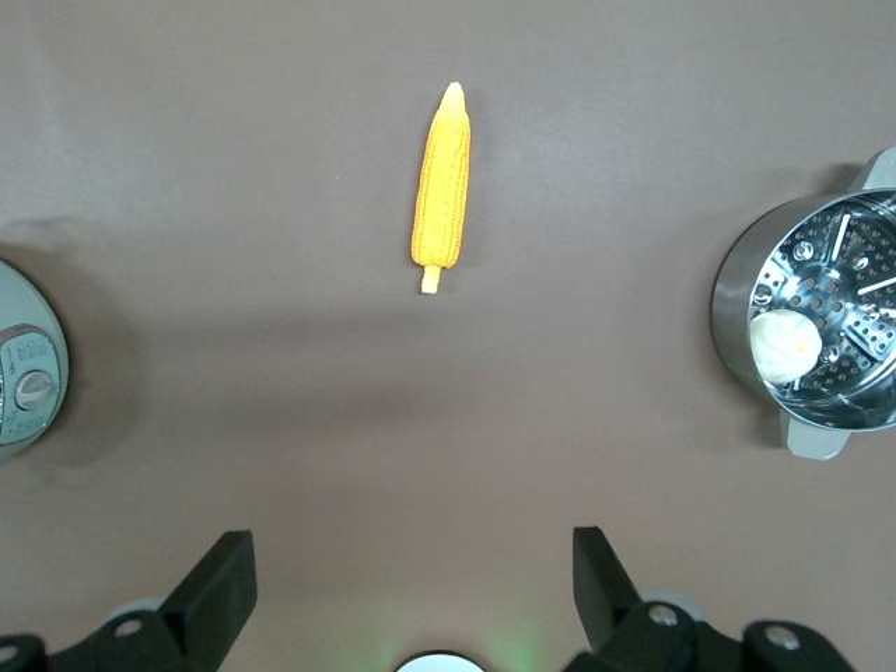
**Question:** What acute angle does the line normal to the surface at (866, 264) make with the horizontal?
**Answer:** 82°.

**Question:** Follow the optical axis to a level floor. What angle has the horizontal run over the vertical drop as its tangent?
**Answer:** 12°.

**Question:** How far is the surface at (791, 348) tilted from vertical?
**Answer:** 75°.

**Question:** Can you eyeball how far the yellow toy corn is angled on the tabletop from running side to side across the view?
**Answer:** 84°.

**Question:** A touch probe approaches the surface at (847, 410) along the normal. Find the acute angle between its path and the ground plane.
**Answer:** 18°.

